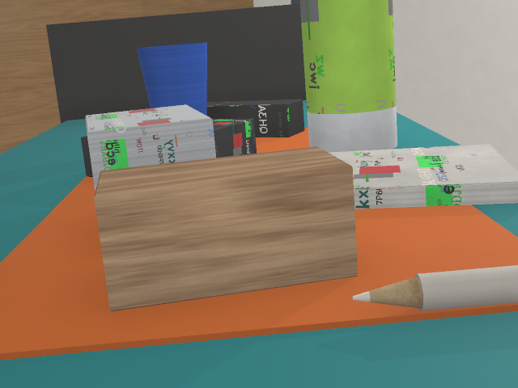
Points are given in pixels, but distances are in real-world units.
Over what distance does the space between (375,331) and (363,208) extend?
18.2 cm

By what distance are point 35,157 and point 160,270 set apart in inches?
21.62

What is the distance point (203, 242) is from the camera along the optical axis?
317 mm

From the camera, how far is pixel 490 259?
34.3 cm

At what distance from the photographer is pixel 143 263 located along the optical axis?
0.314 m

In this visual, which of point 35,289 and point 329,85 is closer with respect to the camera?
point 35,289

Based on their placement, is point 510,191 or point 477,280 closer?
point 477,280

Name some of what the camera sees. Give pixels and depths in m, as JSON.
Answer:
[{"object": "block", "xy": [225, 225], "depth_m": 0.317}]

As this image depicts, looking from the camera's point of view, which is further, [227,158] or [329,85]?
[329,85]

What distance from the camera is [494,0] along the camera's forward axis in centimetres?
293.1

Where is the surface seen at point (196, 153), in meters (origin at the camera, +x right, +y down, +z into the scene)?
(-0.037, -0.024, 0.400)

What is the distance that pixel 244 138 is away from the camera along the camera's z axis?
65.7 cm

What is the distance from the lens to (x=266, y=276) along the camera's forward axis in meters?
0.326

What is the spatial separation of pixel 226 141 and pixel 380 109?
0.148 meters

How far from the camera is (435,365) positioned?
0.817 feet

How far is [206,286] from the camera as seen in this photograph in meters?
0.322

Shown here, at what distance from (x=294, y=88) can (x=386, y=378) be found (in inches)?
38.55

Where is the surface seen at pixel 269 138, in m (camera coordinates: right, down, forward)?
(0.012, -0.064, 0.786)
